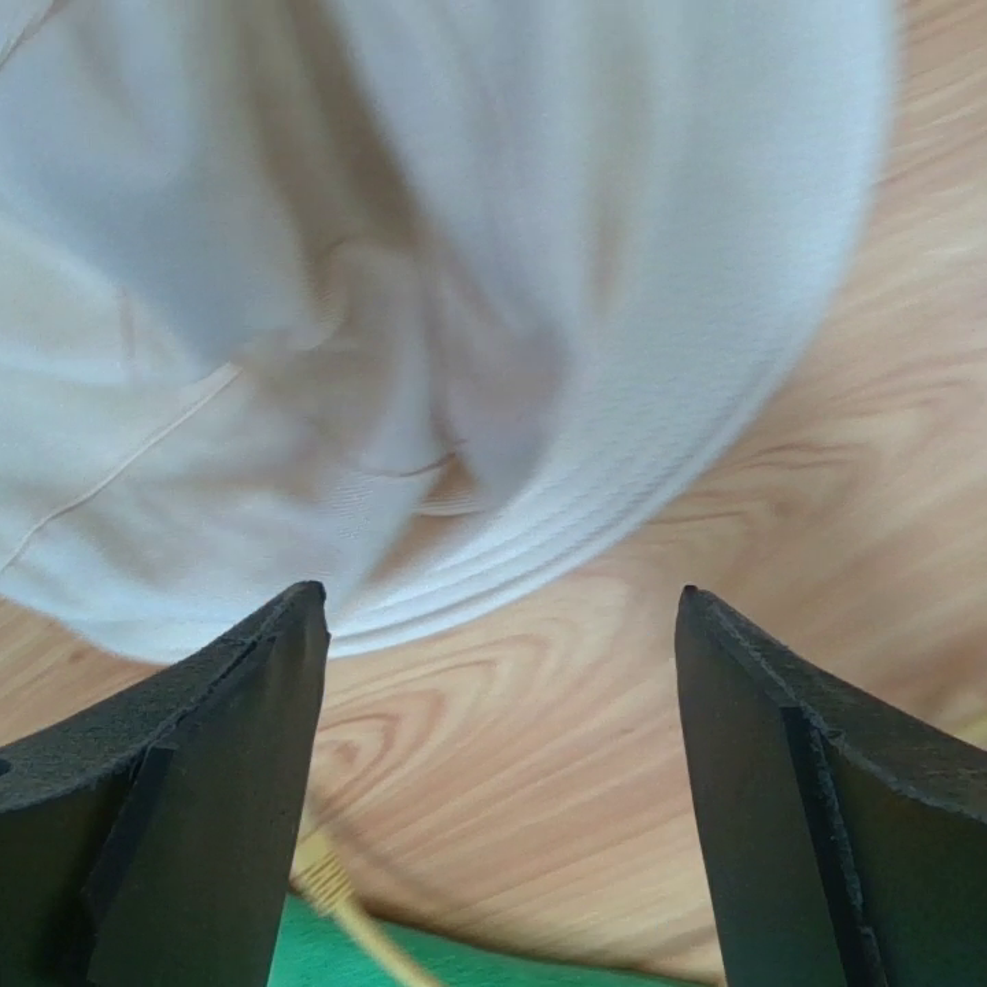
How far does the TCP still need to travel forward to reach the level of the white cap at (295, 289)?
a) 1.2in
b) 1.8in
b
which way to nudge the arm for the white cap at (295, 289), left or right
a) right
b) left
b
